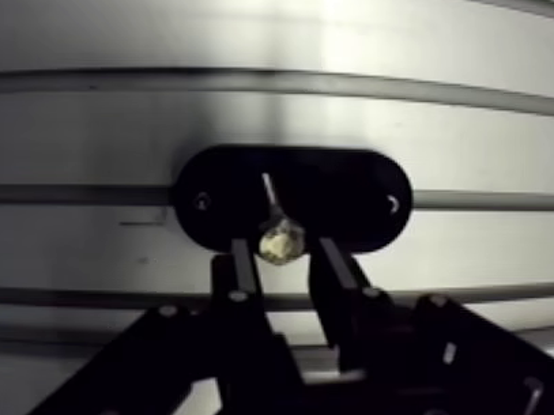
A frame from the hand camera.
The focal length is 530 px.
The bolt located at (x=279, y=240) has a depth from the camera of 18.4cm.
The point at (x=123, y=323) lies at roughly 23.3cm from the camera.
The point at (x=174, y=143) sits 21.5cm from the camera.
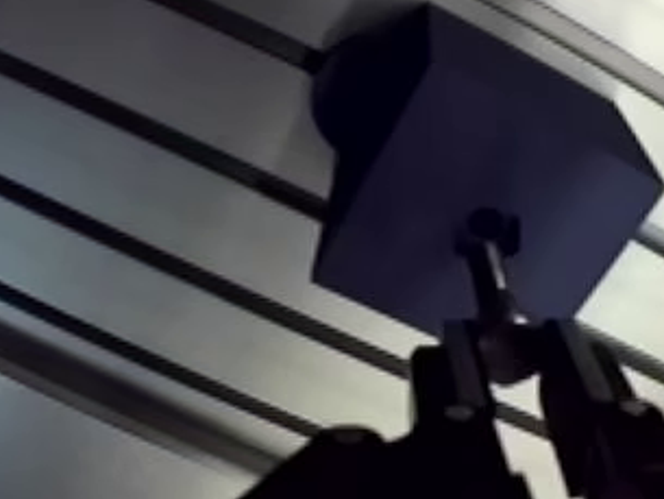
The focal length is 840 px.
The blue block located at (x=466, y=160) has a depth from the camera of 21.8cm.
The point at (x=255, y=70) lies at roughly 28.5cm from the camera.
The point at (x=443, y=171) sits 22.0cm from the camera.
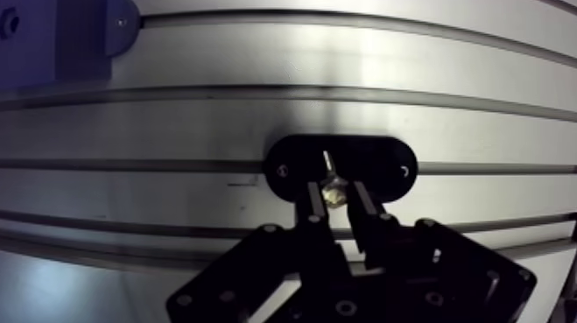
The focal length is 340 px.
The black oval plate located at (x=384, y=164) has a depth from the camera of 21.5cm.
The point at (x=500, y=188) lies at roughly 23.7cm from the camera.
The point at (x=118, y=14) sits 18.6cm from the camera.
